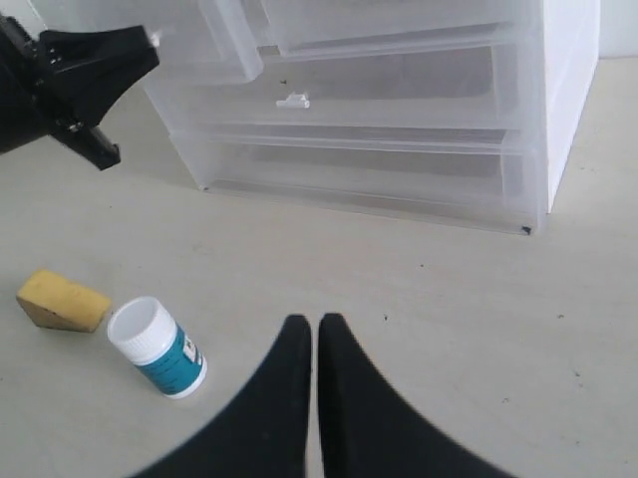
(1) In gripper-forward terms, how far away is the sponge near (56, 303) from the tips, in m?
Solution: 0.274 m more.
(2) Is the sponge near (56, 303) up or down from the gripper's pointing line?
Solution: Go down.
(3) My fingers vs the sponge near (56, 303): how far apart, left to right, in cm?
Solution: Maybe 22.0 cm left.
